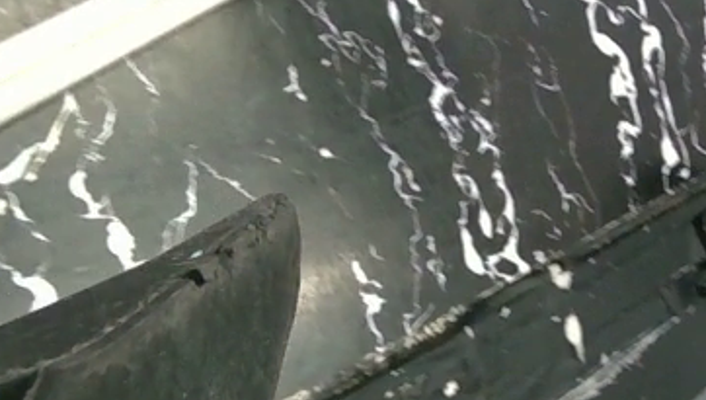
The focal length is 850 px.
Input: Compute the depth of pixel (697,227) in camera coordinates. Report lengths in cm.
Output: About 54.0 centimeters.
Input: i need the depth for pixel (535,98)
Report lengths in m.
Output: About 0.472 meters.
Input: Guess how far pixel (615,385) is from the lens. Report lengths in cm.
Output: About 48.8 centimeters.
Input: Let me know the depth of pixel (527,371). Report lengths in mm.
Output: About 459 millimeters.
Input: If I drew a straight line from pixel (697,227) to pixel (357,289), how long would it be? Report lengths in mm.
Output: About 263 millimeters.
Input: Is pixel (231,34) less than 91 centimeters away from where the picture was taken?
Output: Yes.
